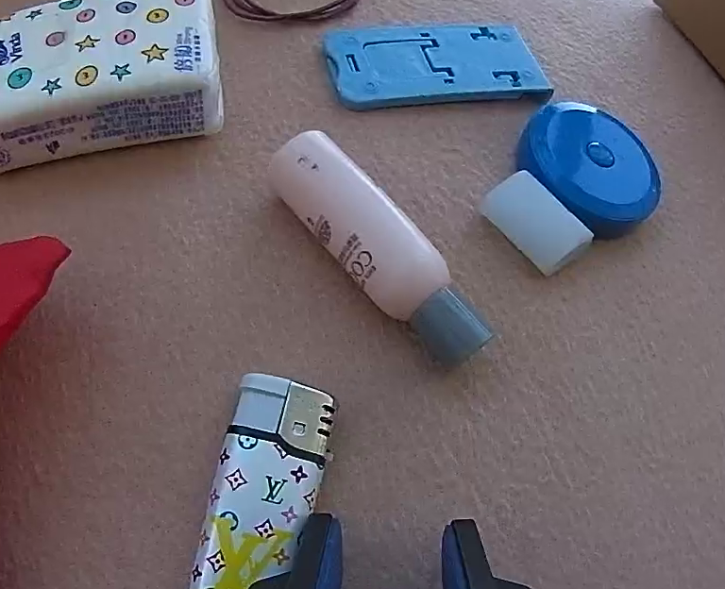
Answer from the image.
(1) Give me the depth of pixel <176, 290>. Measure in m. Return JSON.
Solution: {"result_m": 0.144}
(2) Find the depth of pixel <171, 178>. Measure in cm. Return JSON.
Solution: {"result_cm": 15.9}
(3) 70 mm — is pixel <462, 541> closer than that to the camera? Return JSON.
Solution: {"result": false}
